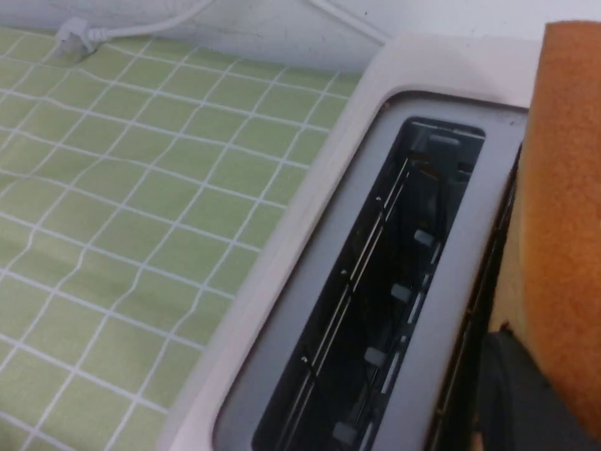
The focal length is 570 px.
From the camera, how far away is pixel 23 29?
2.154ft

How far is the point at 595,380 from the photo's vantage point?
0.088 meters

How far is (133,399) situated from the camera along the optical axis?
35.0 centimetres

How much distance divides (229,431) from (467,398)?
6.6cm

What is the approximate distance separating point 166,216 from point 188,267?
0.055m

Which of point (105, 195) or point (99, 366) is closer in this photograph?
point (99, 366)

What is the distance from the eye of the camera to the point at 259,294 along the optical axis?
0.180 m

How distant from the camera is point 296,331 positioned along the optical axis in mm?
175

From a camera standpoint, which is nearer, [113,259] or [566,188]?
[566,188]

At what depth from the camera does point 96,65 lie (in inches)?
22.97

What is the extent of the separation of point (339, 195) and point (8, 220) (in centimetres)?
35.9

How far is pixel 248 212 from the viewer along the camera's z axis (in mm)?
427

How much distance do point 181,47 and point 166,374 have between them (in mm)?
348

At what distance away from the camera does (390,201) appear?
0.218 meters

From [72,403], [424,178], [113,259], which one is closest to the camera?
[424,178]

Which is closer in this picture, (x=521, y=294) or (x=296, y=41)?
(x=521, y=294)

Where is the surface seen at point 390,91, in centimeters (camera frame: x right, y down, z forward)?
(3.8, -5.6, 23.9)

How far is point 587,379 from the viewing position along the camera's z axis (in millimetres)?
86

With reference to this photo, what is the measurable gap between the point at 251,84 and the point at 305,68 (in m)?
0.051

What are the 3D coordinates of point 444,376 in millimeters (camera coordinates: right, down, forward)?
(38, 40, 150)

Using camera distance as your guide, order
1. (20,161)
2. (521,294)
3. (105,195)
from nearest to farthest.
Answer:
(521,294)
(105,195)
(20,161)

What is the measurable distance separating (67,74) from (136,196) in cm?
20.6

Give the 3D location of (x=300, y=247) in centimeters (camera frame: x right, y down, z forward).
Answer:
(0.0, 0.7, 19.3)
